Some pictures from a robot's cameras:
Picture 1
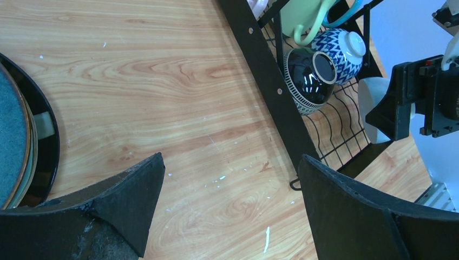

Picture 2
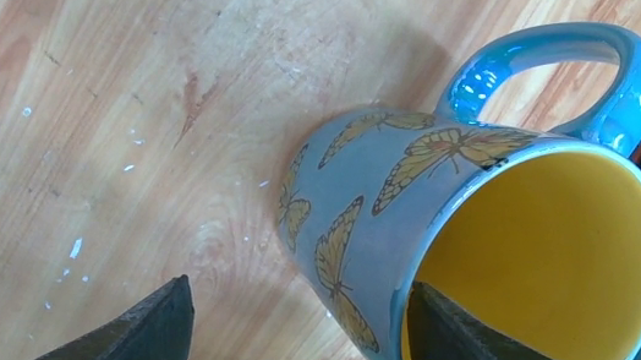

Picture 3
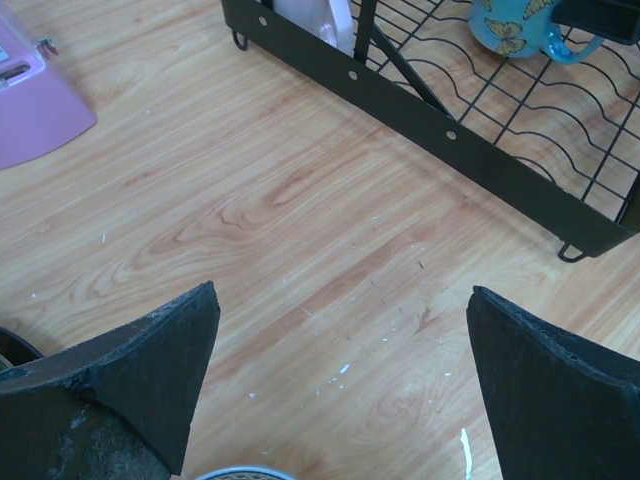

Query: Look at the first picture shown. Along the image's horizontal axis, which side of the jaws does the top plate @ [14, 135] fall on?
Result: left
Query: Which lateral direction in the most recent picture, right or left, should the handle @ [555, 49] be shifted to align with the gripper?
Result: left
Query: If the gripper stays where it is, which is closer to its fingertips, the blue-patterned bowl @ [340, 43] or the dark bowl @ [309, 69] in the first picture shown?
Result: the dark bowl
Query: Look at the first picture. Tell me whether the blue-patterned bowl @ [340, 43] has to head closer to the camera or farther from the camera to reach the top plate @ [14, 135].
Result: closer
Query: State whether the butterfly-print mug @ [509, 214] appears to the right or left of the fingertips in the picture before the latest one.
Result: right
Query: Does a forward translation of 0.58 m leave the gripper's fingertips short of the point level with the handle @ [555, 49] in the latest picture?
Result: no
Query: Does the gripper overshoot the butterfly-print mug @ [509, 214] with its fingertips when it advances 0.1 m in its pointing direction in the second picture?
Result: yes
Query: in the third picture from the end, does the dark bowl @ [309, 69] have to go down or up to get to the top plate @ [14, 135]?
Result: down
